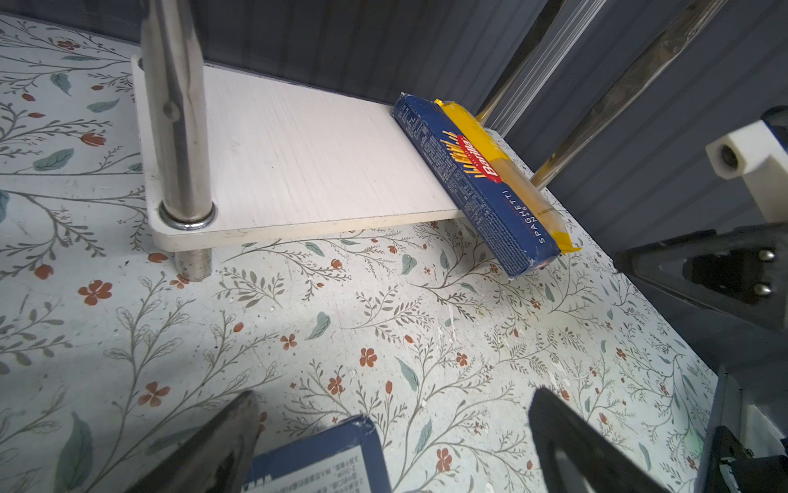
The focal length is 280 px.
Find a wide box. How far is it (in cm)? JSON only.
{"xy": [324, 465], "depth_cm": 12.6}
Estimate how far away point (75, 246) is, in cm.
19.6
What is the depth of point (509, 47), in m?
0.663
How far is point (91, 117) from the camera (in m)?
0.260
